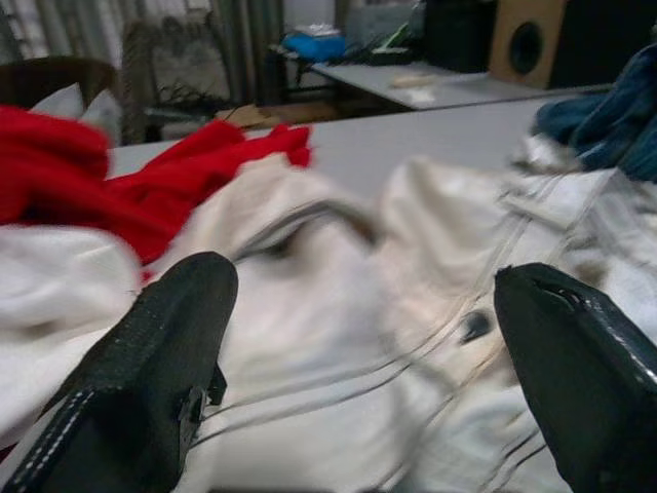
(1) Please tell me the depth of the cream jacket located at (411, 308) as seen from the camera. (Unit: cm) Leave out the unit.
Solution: 26.2
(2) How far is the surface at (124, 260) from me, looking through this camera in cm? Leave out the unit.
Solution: 24.3
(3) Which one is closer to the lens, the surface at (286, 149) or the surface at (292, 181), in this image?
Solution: surface at (292, 181)
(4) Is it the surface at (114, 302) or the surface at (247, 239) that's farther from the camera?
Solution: surface at (114, 302)
